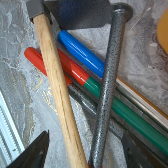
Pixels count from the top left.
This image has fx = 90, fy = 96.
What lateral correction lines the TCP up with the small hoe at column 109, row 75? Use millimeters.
right: 33
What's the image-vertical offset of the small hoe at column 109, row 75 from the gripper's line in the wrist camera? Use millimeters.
up: 34
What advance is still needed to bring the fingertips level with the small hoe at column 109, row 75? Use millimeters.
68
